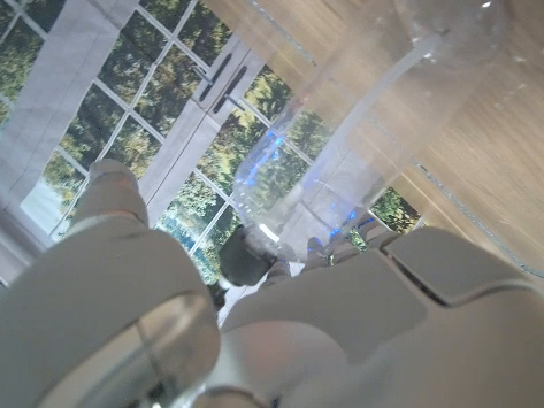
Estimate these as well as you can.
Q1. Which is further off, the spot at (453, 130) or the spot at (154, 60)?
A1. spot at (154, 60)

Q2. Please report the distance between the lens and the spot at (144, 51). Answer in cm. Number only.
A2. 68.2

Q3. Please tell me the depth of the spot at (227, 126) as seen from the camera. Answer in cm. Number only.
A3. 65.3

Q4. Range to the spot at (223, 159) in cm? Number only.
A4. 66.0

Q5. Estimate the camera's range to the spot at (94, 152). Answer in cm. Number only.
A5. 73.1

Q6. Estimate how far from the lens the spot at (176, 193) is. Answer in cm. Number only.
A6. 69.0

